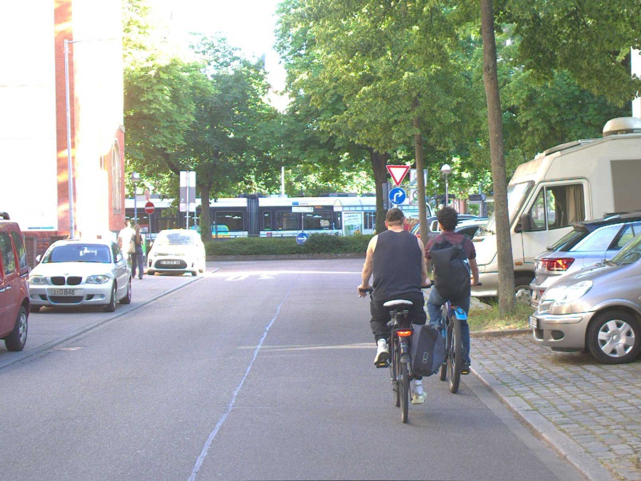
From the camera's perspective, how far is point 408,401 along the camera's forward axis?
36.9 feet

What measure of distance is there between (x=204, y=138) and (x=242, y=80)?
10.8 ft

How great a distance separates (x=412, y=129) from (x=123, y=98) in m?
20.8

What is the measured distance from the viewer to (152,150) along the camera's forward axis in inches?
2256

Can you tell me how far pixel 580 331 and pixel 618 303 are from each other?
1.61ft

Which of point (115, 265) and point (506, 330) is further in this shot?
point (115, 265)

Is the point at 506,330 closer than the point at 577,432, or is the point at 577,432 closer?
the point at 577,432

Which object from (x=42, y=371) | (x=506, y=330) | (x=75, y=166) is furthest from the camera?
(x=75, y=166)

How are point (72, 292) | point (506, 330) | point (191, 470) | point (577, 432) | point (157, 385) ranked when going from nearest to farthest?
1. point (191, 470)
2. point (577, 432)
3. point (157, 385)
4. point (506, 330)
5. point (72, 292)

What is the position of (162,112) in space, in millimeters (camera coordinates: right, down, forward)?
(-6581, -5274, 57248)

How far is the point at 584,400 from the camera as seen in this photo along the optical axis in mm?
12198

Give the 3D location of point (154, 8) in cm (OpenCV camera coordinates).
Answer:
(-678, -939, 5610)

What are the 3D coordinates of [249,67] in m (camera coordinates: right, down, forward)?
(-3.37, -8.16, 65.34)

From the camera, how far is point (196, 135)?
64452 millimetres

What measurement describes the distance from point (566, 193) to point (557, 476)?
14940 millimetres

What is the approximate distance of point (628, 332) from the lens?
47.4 feet

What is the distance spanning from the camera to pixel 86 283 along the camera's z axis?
26.6 meters

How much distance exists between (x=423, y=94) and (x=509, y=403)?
73.9ft

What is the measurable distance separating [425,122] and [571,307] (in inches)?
830

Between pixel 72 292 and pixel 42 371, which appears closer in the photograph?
pixel 42 371

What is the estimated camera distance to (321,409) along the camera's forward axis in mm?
12252

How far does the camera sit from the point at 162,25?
56.2 meters

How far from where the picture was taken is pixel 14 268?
17719mm
